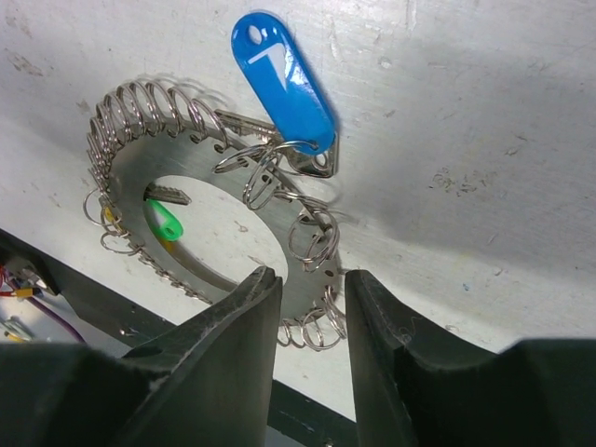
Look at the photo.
Question: What's the depth of the surface at 354,182 in this frame (inches)?
Answer: 5.9

Question: Need the closer of the surface at 304,269 and the surface at 483,250 to the camera.
Answer: surface at 483,250

Question: Are the camera and the surface at 381,318 separated by more than 1.6 inches? (Y/N)
Answer: Y

Question: Please tell me whether the surface at 548,151 or the surface at 107,235 is farther from the camera.
Answer: surface at 107,235

Question: The surface at 536,316 and the surface at 107,235: distance (inches)?
Answer: 10.6

Question: What's the distance to the surface at 536,316 from the camera position (inches)?
Answer: 5.9

Question: I'd like to know the distance between the surface at 304,269 and the surface at 354,182. I need it in inches.
Answer: 2.5

